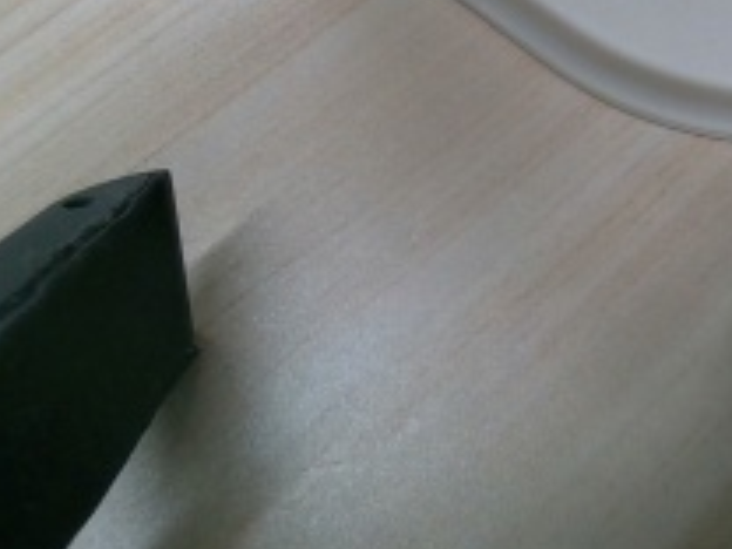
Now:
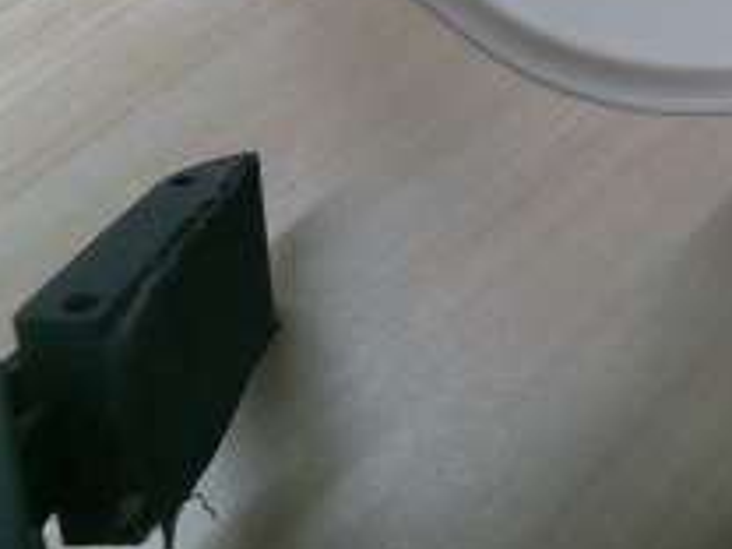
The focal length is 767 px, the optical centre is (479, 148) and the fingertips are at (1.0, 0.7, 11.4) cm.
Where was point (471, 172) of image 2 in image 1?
[537, 206]
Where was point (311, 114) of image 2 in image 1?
[360, 145]
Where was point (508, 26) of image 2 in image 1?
[577, 43]
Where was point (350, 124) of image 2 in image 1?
[402, 156]
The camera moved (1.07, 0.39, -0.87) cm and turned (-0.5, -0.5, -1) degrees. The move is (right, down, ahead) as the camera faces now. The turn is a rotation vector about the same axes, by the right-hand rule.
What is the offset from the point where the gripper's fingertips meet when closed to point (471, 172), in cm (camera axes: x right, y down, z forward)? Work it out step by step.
In image 1: (537, 206)
Lens distortion: small
Corrected for the turn = (537, 206) rotated by (0.5, 0.5, 1) degrees = (543, 200)
Shift in x = 543 - 471 = 72 px
Pixels from centre = 543 - 479 = 64 px
Depth = (focal length · move right - pixels from centre · move ahead) / shift = (767 · 1.07 - 64 · (-0.87)) / 72 = (820.69 - (-55.68)) / 72 = 876.37 / 72 = 12.2 cm
Right of the camera = (x - centre x) · depth / focal length = (471 - 479) · 12.2 / 767 = -0.1 cm
Down from the camera = (y - centre y) · depth / focal length = (172 - 148) · 12.2 / 767 = 0.4 cm
From the fingertips = (right, down, depth) - fingertips = (-0.1, 0.4, 12.2) - (1.0, 0.7, 11.4) = (-1.1, -0.3, 0.8) cm
Between the fingers? maybe
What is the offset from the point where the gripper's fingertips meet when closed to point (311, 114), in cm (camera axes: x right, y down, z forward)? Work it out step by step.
In image 1: (360, 145)
Lens distortion: small
Corrected for the turn = (360, 145) rotated by (0.5, 0.5, 1) degrees = (367, 136)
Shift in x = 367 - 311 = 56 px
Pixels from centre = 367 - 479 = -112 px
Depth = (focal length · move right - pixels from centre · move ahead) / shift = (767 · 1.07 - (-112) · (-0.87)) / 56 = (820.69 - 97.44) / 56 = 723.25 / 56 = 12.9 cm
Right of the camera = (x - centre x) · depth / focal length = (311 - 479) · 12.9 / 767 = -2.8 cm
Down from the camera = (y - centre y) · depth / focal length = (114 - 148) · 12.9 / 767 = -0.6 cm
From the fingertips = (right, down, depth) - fingertips = (-2.8, -0.6, 12.9) - (1.0, 0.7, 11.4) = (-3.8, -1.3, 1.5) cm
Between the fingers? no
